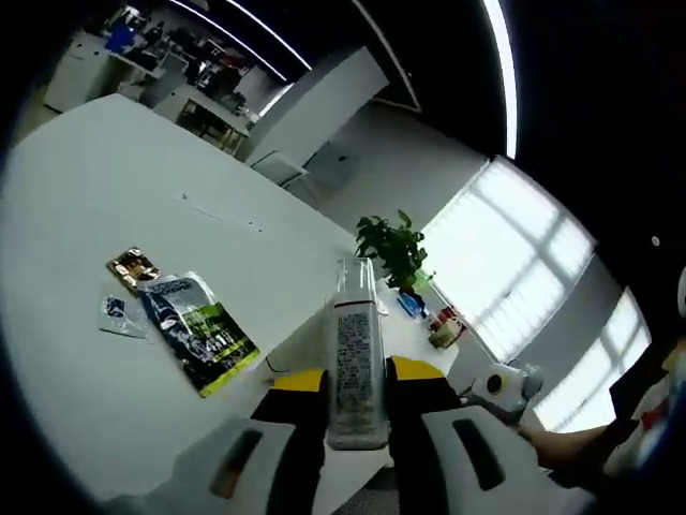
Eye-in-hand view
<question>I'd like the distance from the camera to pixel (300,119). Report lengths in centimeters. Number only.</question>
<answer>239.5</answer>
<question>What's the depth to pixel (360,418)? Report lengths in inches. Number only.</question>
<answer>3.1</answer>
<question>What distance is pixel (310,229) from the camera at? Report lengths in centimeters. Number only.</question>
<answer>98.0</answer>
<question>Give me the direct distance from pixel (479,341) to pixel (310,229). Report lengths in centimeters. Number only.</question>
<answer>204.4</answer>
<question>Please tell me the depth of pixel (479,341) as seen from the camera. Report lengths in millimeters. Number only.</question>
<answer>1926</answer>
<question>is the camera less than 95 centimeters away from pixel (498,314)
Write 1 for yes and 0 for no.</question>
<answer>0</answer>
